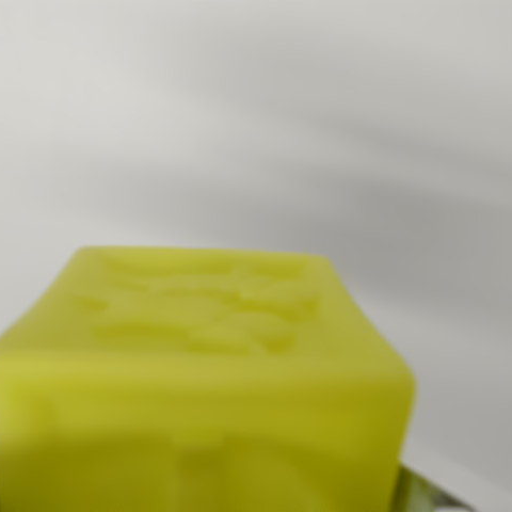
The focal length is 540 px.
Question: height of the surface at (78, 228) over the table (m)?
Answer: 0.000 meters

